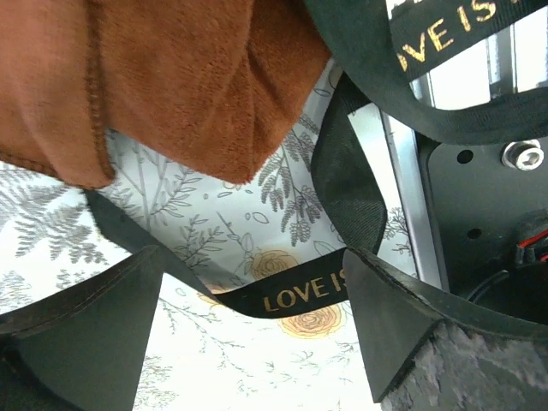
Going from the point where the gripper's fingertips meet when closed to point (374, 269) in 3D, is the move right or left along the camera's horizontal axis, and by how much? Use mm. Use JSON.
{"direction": "right", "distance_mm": 40}

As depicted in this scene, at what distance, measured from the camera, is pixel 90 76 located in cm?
11.2

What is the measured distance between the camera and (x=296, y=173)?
169mm

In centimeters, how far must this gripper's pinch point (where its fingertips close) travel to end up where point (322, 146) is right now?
5.4

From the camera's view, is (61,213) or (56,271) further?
(56,271)

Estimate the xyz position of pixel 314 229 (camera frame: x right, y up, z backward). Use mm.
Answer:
(20, -12, -185)

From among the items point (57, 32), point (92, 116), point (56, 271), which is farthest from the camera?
point (56, 271)

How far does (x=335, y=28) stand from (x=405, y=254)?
0.388 ft

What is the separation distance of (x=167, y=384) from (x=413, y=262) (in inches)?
7.47

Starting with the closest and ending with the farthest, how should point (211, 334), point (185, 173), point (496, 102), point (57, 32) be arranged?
point (57, 32) → point (496, 102) → point (185, 173) → point (211, 334)

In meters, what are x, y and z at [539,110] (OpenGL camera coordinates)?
(0.102, 0.036, -0.147)

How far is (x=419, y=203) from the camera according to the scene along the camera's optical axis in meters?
0.175

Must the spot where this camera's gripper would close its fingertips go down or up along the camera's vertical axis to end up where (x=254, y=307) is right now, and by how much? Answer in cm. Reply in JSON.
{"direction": "down", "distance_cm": 3.5}

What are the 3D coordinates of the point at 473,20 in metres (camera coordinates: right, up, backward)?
(0.070, 0.065, -0.133)

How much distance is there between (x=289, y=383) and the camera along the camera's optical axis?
250 mm

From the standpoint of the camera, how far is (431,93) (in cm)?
14.7

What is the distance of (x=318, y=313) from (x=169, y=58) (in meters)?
0.160

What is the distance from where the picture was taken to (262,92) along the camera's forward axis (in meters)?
0.130

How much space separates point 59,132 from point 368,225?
133 millimetres

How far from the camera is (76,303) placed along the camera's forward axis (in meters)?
0.085

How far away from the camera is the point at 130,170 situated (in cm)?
17.2

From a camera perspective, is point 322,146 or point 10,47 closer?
point 10,47

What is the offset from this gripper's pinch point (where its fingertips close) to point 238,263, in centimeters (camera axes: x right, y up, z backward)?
(-1.1, -1.1, -5.0)

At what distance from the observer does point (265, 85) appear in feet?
0.424

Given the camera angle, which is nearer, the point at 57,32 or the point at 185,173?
the point at 57,32

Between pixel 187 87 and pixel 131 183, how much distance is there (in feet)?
0.253

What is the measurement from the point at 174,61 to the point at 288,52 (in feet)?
0.127
